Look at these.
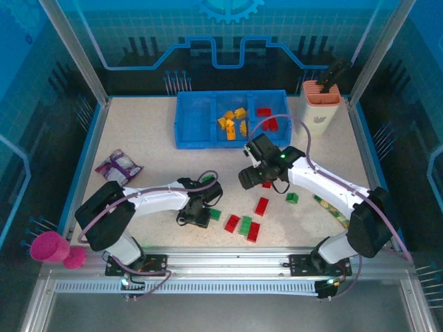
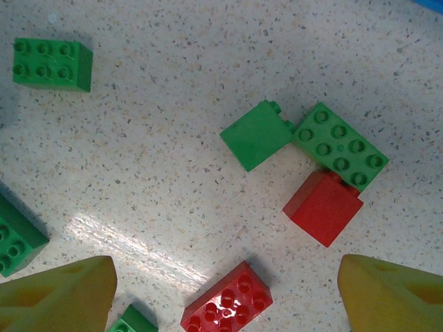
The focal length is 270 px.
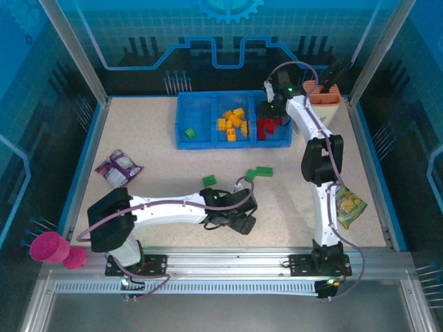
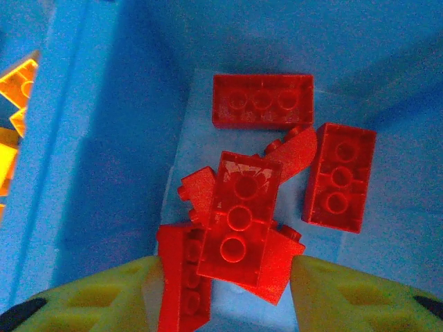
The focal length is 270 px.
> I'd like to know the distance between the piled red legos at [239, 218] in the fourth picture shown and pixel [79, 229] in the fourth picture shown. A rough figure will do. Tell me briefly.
That's roughly 7 centimetres.
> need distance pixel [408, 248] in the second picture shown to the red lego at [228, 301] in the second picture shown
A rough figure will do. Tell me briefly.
Estimated: 14 centimetres.
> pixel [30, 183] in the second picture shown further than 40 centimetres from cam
no
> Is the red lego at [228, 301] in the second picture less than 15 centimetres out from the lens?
no
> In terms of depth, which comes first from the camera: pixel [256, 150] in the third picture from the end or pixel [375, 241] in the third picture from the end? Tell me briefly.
Pixel [256, 150] in the third picture from the end is closer.
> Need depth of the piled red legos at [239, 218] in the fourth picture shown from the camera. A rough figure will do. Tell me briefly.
The piled red legos at [239, 218] in the fourth picture shown sits about 14 centimetres away.
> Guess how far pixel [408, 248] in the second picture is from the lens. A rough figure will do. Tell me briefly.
Depth: 21 centimetres.
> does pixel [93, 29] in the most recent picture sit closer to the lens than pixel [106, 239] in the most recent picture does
yes
